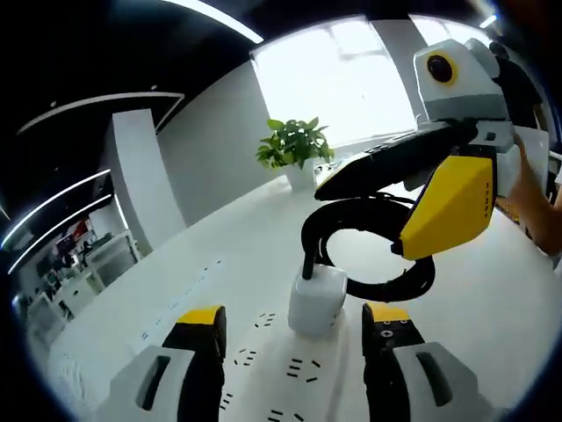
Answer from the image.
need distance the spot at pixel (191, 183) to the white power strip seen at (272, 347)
323.9 centimeters.
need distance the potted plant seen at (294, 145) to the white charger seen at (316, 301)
77.3 centimeters.
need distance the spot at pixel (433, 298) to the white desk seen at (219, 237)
56.6 centimeters.
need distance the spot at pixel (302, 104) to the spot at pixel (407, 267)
228.2 centimeters.
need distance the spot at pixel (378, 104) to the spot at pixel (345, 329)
232.9 centimeters.
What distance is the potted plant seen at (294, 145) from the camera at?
78.1 centimeters.
